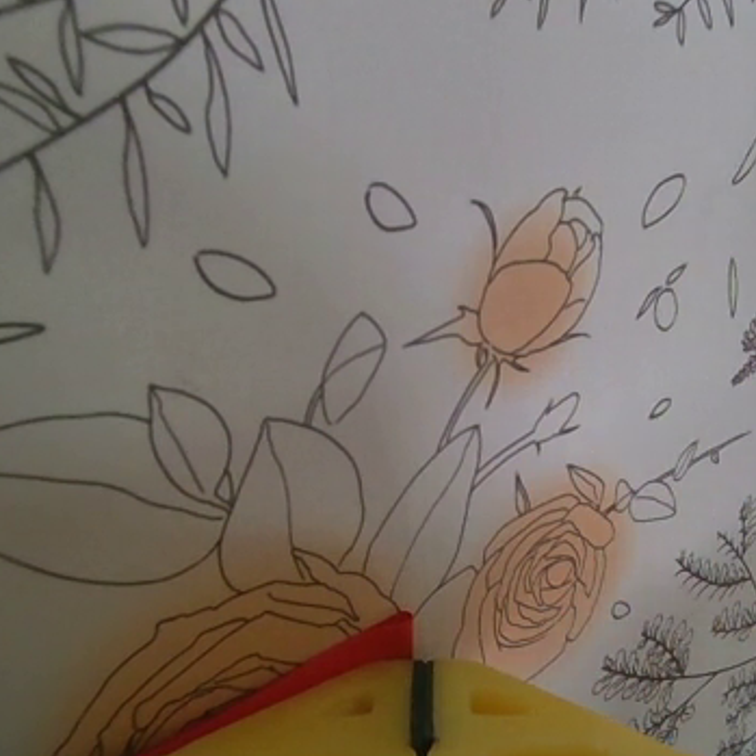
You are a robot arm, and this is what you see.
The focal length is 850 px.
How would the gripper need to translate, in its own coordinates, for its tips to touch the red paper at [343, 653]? 0.8 centimetres to the left, 1.0 centimetres up and 0.3 centimetres back, gripper frame.
